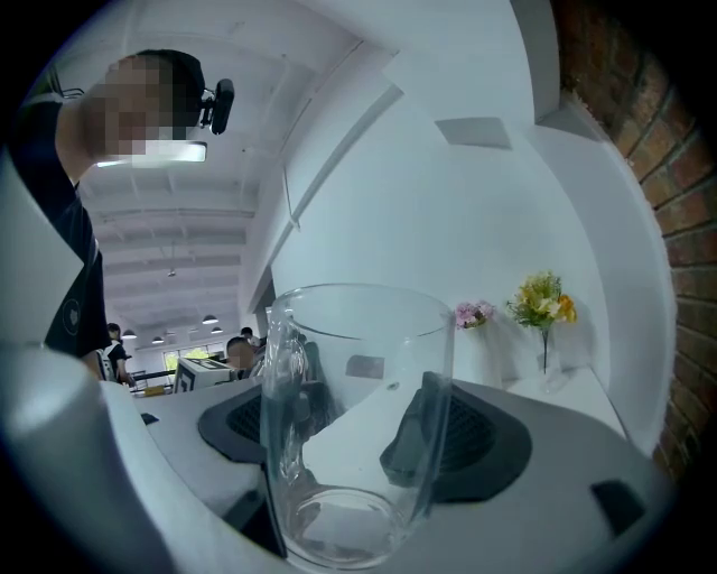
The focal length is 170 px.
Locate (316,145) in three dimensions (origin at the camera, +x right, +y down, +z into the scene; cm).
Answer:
(-32.4, -109.7, 104.1)

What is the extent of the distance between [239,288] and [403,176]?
17.617 feet

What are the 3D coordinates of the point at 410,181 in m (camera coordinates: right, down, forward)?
(0.219, -0.457, 0.629)

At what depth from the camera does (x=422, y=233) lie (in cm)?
62.1

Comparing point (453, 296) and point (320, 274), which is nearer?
point (453, 296)

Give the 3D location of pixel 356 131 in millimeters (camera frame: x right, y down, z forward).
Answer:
(-12, -915, 774)

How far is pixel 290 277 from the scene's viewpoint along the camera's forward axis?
5.260ft

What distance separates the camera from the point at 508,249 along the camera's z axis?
0.408 m

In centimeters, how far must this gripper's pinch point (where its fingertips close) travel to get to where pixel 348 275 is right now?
86.4

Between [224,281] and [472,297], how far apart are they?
18.316 feet

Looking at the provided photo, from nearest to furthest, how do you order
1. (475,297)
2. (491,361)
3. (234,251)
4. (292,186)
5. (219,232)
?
(491,361) → (475,297) → (292,186) → (219,232) → (234,251)

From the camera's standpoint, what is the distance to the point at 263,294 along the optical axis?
3022 millimetres

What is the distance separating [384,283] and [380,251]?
150 millimetres

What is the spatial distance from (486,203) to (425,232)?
0.800 ft

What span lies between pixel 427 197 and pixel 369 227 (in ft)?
1.054

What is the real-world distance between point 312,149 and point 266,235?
132.7cm

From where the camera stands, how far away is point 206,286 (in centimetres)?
379.2

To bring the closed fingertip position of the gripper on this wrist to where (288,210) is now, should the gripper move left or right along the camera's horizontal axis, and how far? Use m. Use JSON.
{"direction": "left", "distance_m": 0.644}

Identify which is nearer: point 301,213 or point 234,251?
point 301,213

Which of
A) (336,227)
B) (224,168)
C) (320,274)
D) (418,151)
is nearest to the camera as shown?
(418,151)

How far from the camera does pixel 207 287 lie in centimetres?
382.9

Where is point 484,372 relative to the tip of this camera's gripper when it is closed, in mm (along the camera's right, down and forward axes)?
(389, 203, 307)

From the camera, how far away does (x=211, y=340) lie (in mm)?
4519

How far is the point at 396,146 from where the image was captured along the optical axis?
649 millimetres

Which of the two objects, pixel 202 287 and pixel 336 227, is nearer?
pixel 336 227

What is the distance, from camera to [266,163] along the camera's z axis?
1816 mm

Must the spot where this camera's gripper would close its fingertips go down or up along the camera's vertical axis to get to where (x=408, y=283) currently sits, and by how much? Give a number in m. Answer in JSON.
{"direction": "up", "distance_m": 0.077}
